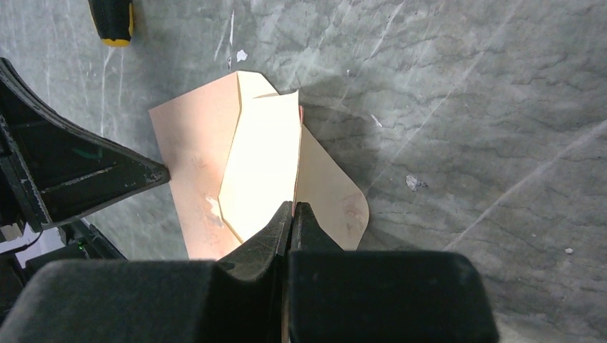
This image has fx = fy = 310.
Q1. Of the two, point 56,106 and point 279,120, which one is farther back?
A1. point 56,106

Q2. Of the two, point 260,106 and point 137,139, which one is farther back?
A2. point 137,139

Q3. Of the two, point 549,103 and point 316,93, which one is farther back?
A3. point 316,93

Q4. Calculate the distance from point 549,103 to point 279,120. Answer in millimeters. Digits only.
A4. 109

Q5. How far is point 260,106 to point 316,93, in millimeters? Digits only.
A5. 36

